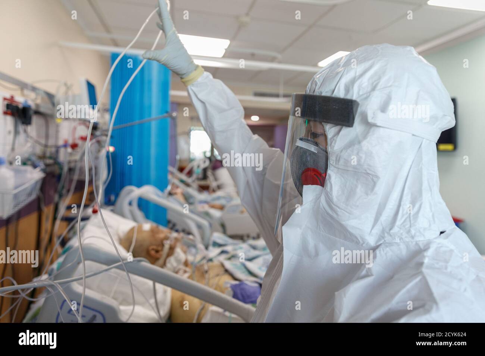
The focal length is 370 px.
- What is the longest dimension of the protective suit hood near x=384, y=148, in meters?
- Estimated 0.389 m.
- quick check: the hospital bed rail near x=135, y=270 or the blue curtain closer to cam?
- It's the hospital bed rail.
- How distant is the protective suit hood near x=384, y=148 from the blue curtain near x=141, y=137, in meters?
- Somewhere around 2.113 m.
